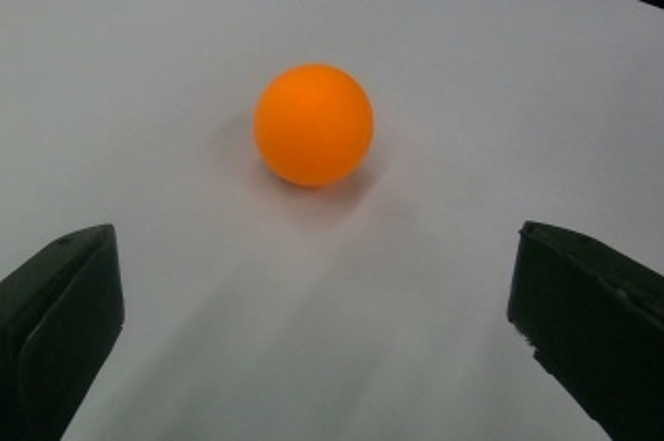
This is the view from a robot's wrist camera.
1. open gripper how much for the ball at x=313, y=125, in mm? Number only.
37
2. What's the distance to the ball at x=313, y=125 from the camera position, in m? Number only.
0.135
